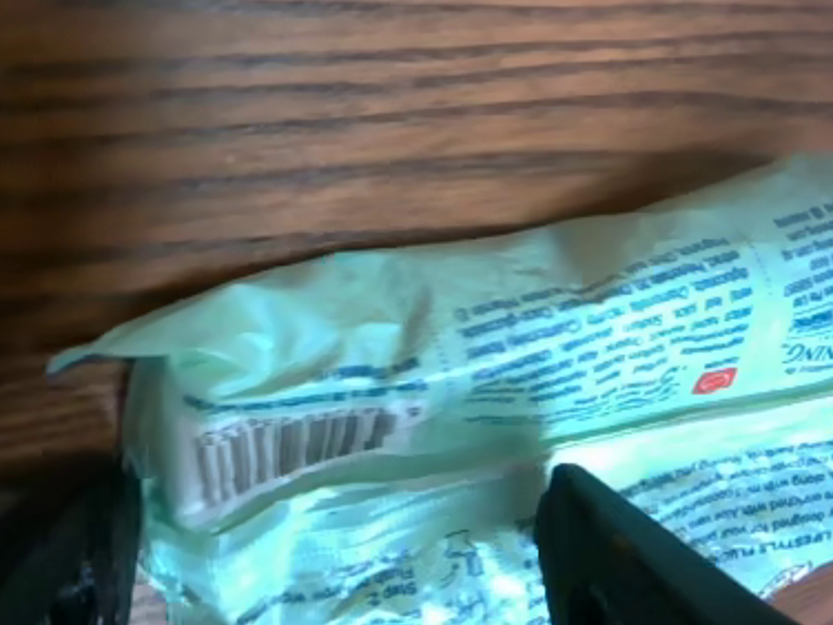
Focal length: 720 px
Query: Looking at the photo, should the gripper move up or down to decrease its distance from the teal packet at x=667, y=346?
Result: up
Query: Does the teal packet at x=667, y=346 have to move left or right to be centred horizontally in the picture?
Result: left
